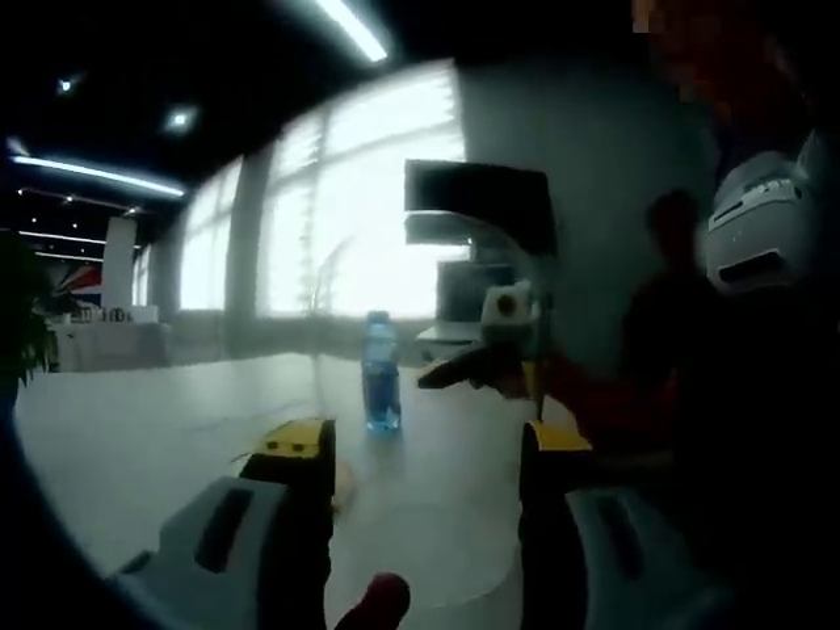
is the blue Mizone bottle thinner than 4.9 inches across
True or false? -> True
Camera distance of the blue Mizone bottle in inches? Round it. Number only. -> 17
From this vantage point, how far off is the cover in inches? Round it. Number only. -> 8
